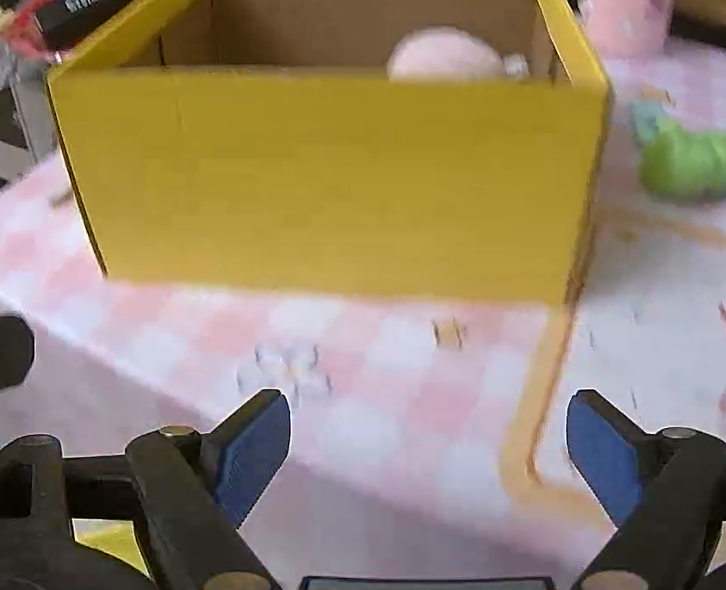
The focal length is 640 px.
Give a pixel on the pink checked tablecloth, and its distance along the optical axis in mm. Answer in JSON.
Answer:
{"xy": [380, 367], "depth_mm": 286}

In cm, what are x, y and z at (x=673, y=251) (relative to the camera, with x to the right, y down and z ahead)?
(17.7, -2.4, 33.8)

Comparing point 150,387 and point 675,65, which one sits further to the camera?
point 675,65

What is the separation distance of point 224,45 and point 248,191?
0.222 metres

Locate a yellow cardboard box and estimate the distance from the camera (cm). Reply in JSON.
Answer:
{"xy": [343, 186], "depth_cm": 27.0}

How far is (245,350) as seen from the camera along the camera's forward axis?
29.4 centimetres

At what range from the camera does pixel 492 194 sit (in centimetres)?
26.4

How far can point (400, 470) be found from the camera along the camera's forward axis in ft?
0.809

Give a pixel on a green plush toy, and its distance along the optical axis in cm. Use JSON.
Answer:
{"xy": [692, 164], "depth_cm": 34.3}

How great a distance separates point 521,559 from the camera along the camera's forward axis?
22.3 cm

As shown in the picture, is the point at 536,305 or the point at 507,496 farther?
the point at 536,305

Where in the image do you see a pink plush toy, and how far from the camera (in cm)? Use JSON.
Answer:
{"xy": [444, 57], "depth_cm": 36.1}

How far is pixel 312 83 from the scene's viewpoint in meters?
0.238

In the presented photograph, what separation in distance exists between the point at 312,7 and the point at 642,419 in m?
0.343

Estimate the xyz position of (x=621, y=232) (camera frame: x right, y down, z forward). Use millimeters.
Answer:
(149, -35, 351)

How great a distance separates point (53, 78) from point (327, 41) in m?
0.234

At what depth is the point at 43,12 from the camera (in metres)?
0.568

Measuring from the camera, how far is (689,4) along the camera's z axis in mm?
586

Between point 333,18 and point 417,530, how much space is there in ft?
1.127

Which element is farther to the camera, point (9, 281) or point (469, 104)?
point (9, 281)

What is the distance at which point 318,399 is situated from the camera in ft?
0.897
